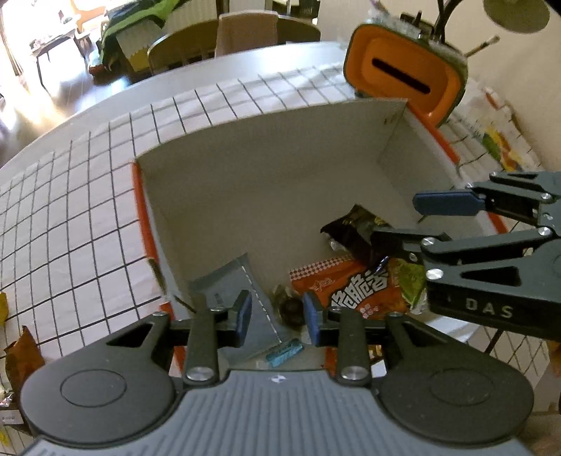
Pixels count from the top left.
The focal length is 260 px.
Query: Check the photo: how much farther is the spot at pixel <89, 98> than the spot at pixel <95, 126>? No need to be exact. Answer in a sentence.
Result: Taking the spot at pixel <95, 126> as the reference, the spot at pixel <89, 98> is farther away by 1231 mm.
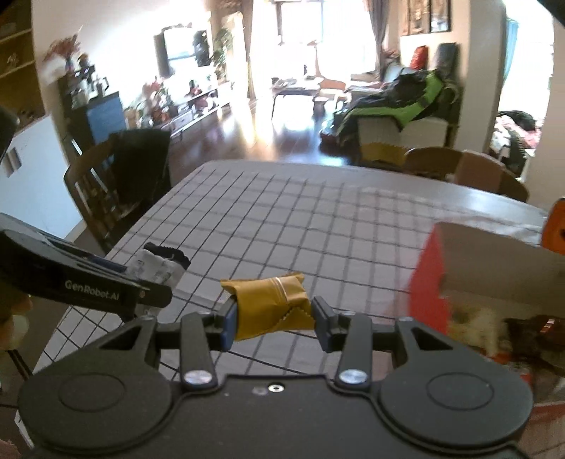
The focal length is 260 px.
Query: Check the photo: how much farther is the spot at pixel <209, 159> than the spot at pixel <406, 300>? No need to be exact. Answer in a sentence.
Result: Taking the spot at pixel <406, 300> as the reference, the spot at pixel <209, 159> is farther away by 2267 mm.
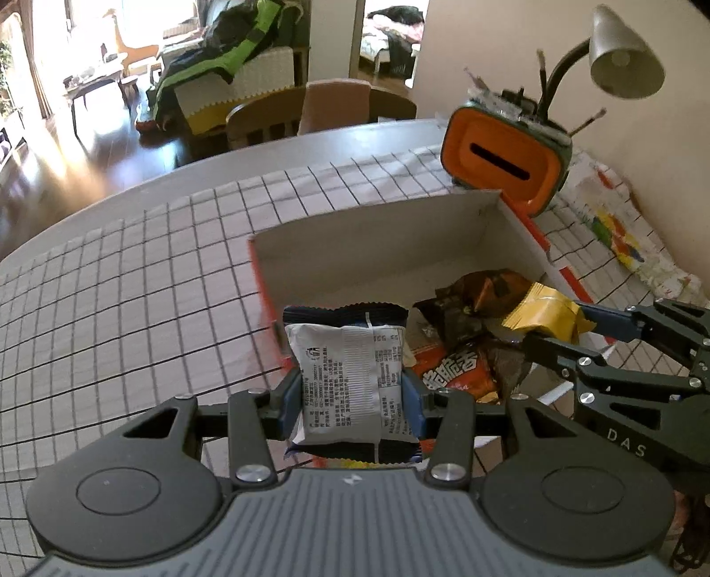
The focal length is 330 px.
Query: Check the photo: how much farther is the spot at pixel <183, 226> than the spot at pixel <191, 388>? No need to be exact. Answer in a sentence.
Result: Taking the spot at pixel <191, 388> as the reference, the spot at pixel <183, 226> is farther away by 122 mm.
